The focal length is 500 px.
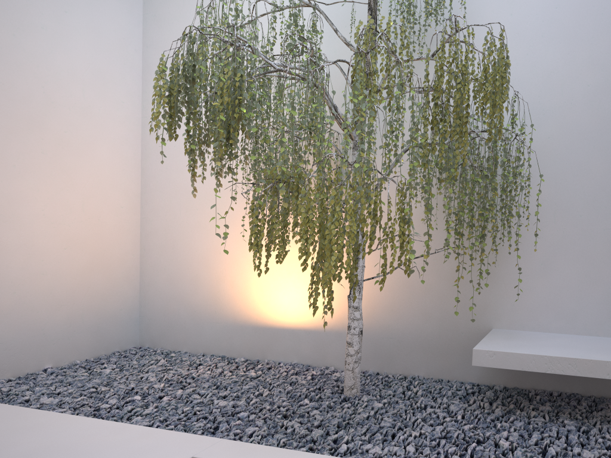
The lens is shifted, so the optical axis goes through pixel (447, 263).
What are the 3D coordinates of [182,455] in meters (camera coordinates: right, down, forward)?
(-1.21, 0.90, 2.33)

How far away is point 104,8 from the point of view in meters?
4.00

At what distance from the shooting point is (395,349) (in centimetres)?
385

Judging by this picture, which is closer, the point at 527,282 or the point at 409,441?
the point at 409,441

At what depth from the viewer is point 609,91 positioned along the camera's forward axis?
336 centimetres

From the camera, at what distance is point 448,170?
2680mm

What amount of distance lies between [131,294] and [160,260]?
0.39 metres

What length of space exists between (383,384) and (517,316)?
1.07 metres

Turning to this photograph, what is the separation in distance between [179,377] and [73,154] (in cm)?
193

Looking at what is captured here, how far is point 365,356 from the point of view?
392 cm

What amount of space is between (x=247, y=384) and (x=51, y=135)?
2347 mm

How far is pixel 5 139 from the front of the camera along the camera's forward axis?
338 centimetres

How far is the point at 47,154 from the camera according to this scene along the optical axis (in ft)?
12.0

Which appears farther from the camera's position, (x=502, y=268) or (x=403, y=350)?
(x=403, y=350)

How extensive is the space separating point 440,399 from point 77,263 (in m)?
3.05

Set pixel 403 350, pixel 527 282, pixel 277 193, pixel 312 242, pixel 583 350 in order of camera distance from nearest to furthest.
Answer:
pixel 312 242
pixel 277 193
pixel 583 350
pixel 527 282
pixel 403 350

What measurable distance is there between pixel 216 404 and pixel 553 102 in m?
2.92

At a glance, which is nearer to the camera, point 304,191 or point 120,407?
point 304,191

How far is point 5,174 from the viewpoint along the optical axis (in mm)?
3392

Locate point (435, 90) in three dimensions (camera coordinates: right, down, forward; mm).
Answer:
(-76, -888, 2579)

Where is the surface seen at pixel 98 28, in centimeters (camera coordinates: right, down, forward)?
(-279, -185, 396)

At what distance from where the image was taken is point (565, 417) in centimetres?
306

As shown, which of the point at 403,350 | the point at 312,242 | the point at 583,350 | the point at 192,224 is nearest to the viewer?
the point at 312,242
